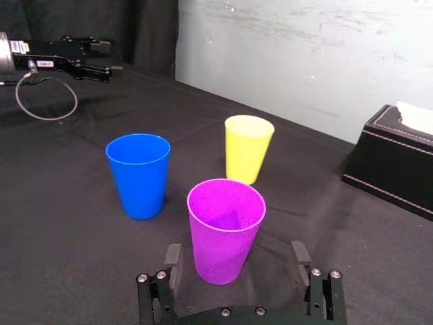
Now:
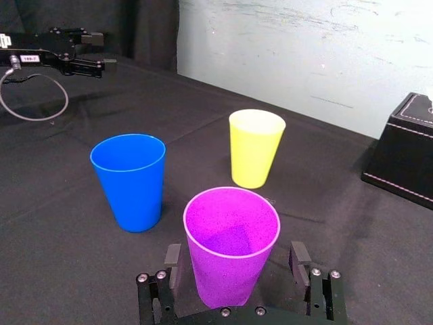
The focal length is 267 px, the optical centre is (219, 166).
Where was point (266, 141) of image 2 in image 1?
[257, 143]
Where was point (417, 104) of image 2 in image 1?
[390, 115]
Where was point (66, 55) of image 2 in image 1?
[78, 62]
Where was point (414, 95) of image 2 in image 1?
[388, 106]
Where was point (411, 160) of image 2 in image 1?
[383, 163]
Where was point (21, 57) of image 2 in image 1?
[38, 62]
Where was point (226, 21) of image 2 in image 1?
[223, 32]
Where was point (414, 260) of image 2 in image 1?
[381, 247]
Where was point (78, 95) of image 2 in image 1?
[84, 97]
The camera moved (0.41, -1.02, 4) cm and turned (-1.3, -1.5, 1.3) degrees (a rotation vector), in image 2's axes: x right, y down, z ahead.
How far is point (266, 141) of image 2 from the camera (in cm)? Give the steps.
Same point in image 1: (257, 143)
Lens distortion: small
Without the rotation = (257, 143) rotated by (1.3, 1.5, -1.3) degrees = (264, 136)
Shift in y = 136 − 141 = -5 px, too small to triangulate
Depth ≈ 28.3 cm
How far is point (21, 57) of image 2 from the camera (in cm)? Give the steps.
Same point in image 1: (38, 62)
Lens distortion: small
Without the rotation = (38, 62) rotated by (1.3, 1.5, -1.3) degrees = (44, 61)
Shift in x = 44 − 21 = 23 px
Pixels from centre = 44 − 219 = -175 px
Depth = (focal length × move right − pixels from centre × move ahead) ÷ shift = (267 × 0.41 − (-175) × 4) ÷ 23 = (109.47 − (-700)) ÷ 23 = 809.47 ÷ 23 = 35.2 cm
